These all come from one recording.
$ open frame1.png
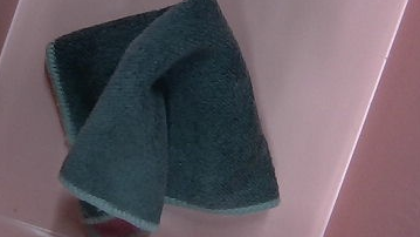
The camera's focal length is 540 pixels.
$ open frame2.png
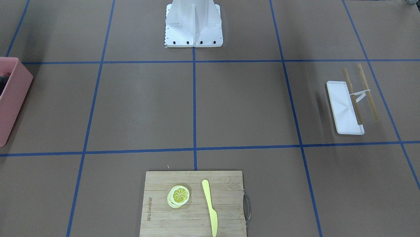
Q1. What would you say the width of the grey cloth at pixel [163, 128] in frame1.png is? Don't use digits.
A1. ten centimetres

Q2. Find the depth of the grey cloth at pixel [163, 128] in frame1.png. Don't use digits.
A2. twenty-eight centimetres

